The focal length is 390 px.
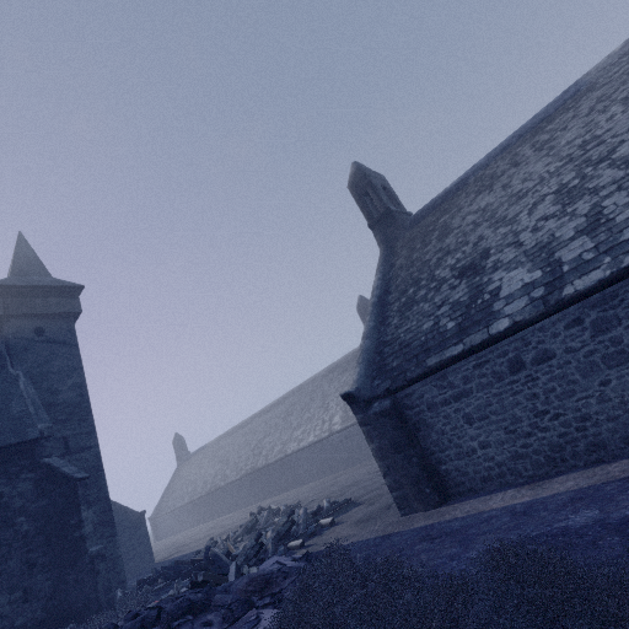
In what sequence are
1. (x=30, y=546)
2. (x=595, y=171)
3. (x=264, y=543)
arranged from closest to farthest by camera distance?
(x=595, y=171), (x=264, y=543), (x=30, y=546)

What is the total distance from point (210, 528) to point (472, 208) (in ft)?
111

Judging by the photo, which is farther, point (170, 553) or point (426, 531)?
point (170, 553)

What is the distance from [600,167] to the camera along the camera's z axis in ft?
30.8

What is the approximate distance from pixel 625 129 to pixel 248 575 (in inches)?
528

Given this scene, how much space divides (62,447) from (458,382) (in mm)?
17828

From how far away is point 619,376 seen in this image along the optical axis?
7.60 m

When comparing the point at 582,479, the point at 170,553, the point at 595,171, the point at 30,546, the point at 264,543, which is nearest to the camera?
the point at 582,479

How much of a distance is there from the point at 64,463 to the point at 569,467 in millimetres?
16690

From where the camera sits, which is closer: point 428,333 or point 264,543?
point 428,333

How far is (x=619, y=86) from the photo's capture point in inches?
427

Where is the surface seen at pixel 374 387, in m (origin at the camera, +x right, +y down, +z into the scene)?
(1.62, 1.98, 11.16)

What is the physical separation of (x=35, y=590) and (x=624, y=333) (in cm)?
1865

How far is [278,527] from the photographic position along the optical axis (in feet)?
43.9

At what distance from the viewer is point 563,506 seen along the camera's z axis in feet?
21.8

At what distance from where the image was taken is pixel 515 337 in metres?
8.70

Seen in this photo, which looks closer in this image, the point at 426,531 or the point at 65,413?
the point at 426,531

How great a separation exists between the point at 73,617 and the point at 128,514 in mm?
13972

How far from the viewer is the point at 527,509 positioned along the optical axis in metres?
7.22

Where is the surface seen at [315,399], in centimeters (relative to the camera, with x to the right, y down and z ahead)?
(-4, 820, 3910)

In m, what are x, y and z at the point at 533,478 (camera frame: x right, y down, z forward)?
(4.50, 3.35, 8.67)

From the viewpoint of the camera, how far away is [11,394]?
16.8 metres

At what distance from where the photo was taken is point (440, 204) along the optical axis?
15.3 metres
